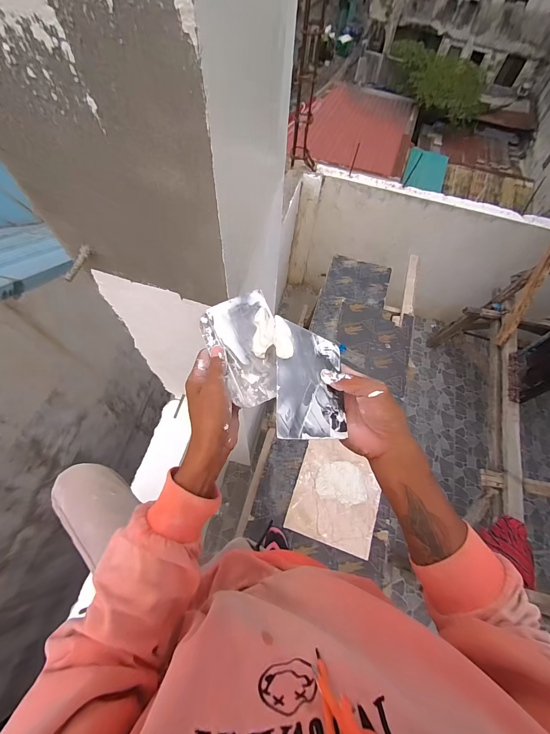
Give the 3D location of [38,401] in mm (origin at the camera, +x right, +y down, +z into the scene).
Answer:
(-1610, 237, 2088)

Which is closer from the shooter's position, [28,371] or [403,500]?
[403,500]

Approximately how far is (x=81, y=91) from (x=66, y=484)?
594mm

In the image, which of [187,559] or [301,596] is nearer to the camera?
[187,559]

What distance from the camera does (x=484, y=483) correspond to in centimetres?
167.9

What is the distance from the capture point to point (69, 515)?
54.7cm

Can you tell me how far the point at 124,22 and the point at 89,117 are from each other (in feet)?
0.339

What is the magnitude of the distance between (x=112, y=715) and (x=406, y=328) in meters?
1.766

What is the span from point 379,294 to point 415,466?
1.648 metres

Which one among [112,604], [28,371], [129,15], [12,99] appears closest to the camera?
[129,15]

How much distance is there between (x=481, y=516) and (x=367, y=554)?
0.905 metres

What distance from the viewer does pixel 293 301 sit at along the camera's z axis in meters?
2.865

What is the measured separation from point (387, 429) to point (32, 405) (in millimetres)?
2456

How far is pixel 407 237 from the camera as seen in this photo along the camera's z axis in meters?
2.195

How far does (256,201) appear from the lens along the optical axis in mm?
562

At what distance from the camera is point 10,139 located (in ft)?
1.175

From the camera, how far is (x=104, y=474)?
1.947ft

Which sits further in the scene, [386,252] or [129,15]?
[386,252]

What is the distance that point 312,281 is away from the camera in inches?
106.76

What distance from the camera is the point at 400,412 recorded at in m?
0.329

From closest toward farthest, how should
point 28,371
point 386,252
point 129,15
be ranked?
point 129,15 < point 28,371 < point 386,252

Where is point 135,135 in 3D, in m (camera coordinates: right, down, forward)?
(-0.147, -0.244, 0.324)

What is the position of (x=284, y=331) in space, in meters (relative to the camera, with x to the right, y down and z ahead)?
(0.011, -0.040, 0.341)
